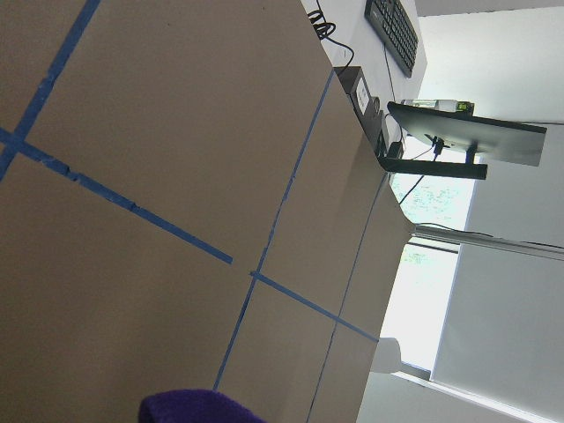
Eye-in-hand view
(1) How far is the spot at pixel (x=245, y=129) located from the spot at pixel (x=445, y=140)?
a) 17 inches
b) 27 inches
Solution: b) 27 inches
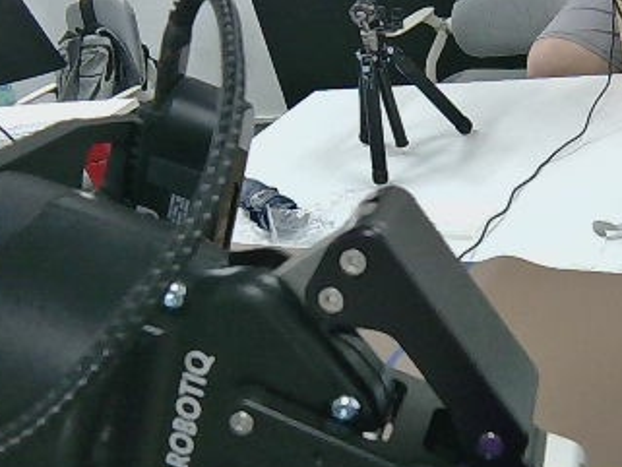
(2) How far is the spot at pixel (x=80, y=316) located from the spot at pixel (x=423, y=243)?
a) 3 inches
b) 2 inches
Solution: a) 3 inches
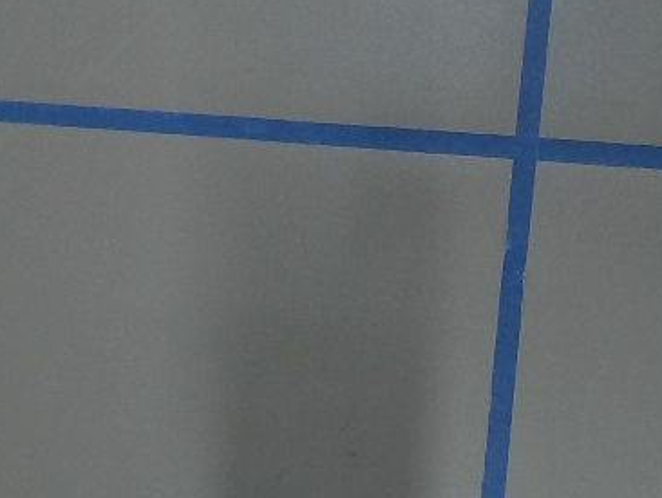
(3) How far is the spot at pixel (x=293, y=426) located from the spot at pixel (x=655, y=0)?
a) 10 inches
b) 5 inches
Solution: a) 10 inches
